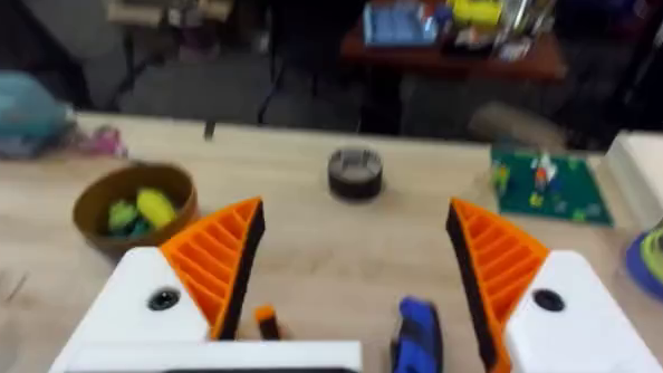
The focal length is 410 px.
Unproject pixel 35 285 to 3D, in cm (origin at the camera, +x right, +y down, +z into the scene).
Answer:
(-37.2, 12.4, 52.7)

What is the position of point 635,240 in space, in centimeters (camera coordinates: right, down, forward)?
(41.2, 7.4, 54.0)

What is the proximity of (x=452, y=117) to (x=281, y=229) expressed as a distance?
203.1 cm

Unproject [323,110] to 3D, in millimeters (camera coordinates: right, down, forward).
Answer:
(-49, -463, 2472)

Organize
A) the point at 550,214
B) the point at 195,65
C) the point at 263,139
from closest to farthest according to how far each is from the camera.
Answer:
the point at 550,214, the point at 263,139, the point at 195,65

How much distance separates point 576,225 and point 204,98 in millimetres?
2423

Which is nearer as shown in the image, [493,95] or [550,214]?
[550,214]

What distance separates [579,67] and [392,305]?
3093mm

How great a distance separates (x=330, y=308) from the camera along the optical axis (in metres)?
0.493

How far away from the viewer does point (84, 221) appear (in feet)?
1.643

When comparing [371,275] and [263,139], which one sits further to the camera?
[263,139]

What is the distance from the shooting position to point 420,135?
7.452ft

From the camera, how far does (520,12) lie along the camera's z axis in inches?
51.67

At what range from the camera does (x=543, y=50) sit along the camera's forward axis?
126.7 centimetres

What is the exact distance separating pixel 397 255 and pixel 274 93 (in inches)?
87.90

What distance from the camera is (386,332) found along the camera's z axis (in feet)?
1.542

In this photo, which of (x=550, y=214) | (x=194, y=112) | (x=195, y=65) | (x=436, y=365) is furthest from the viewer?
(x=195, y=65)

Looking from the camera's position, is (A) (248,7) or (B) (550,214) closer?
(B) (550,214)

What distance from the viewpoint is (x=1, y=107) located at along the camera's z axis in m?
0.672

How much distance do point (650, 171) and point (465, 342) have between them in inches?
15.56

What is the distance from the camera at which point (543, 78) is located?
1181 millimetres

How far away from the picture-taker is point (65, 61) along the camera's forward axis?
139.9cm

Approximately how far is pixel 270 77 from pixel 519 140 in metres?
1.664
